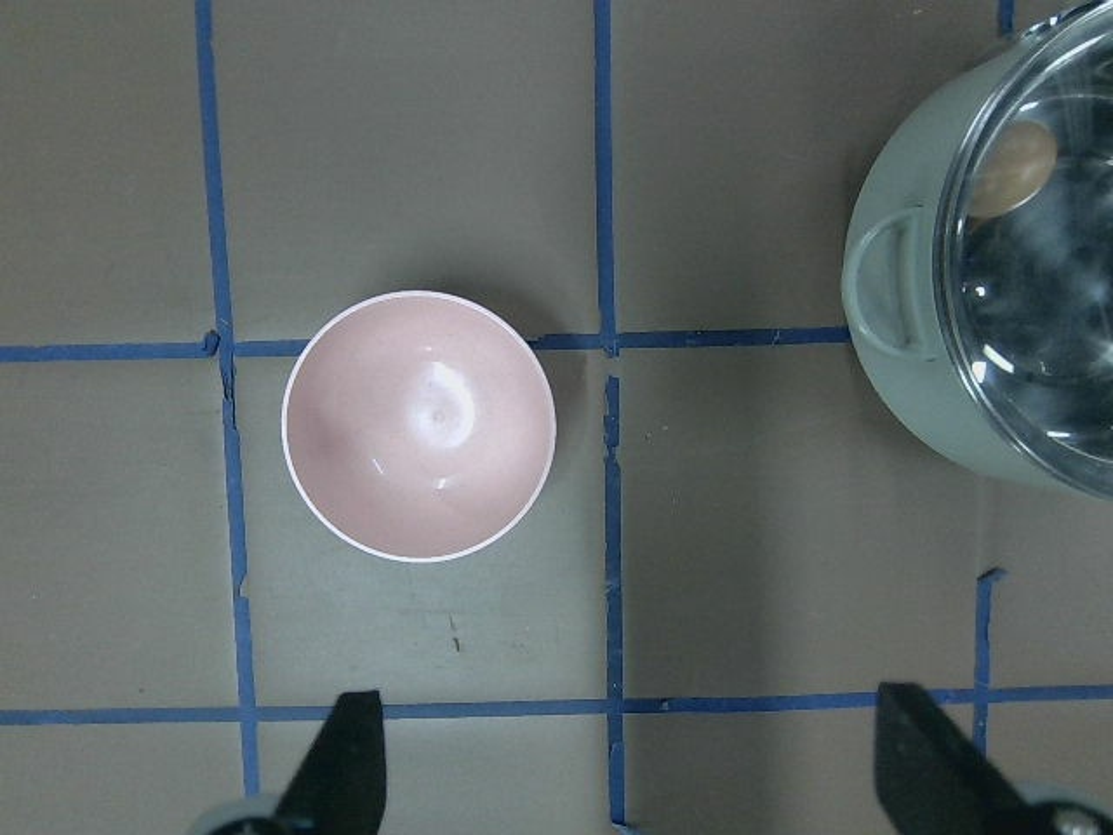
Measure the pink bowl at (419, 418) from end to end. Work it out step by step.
Actual span: about 14.8 cm
Opposite edges: (322, 330), (515, 523)
Span in the image = sqrt((515 - 322)^2 + (523 - 330)^2) = 273 px
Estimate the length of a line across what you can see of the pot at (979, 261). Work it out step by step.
Actual span: about 20.5 cm
Opposite edges: (977, 66), (977, 470)
Span in the image = 470 - 66 = 404 px
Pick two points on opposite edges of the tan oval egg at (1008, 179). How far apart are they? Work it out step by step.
Actual span: about 5.5 cm
Opposite edges: (982, 218), (1043, 127)
Span in the image = sqrt((1043 - 982)^2 + (218 - 127)^2) = 110 px
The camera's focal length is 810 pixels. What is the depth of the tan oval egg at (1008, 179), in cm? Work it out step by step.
Distance from the camera = focal length * actual span / span in the image = 810 * 5.5 / 110 = 40.5 cm
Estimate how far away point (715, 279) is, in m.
0.499
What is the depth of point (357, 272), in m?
0.497
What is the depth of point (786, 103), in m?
0.487
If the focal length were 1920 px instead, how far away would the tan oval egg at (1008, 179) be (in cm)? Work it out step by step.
Distance from the camera = focal length * actual span / span in the image = 1920 * 5.5 / 110 = 96.0 cm
